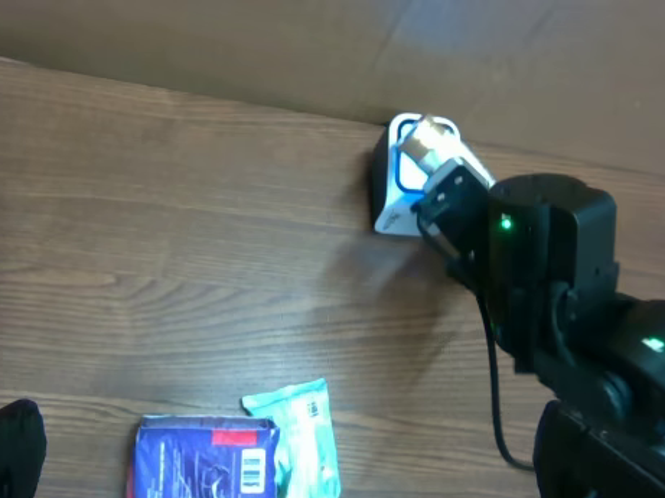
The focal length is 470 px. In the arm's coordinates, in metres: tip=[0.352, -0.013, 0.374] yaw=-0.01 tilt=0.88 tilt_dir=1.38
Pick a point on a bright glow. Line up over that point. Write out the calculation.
Bright glow: at (649, 341)
Where the gripper would land: (192, 453)
Error right in the image ≈ 0.237 m
Error up in the image ≈ 0.058 m
Image right, in the arm's axes = (cos(yaw), sin(yaw)) = (cos(-0.01), sin(-0.01)) = (1.000, -0.010)
Image up, in the arm's axes = (-sin(yaw), cos(yaw)) = (0.010, 1.000)
Move = error right · image right + error up · image up = 0.237 · (1.000, -0.010) + 0.058 · (0.010, 1.000) = (0.238, 0.056) m
New position = tip + move = (0.352, -0.013) + (0.238, 0.056) = (0.590, 0.043) m
Length of the move = √(0.238² + 0.056²) = 0.244 m
Lined up already (within 0.02 m)? 0.244 ≥ 0.02, so no
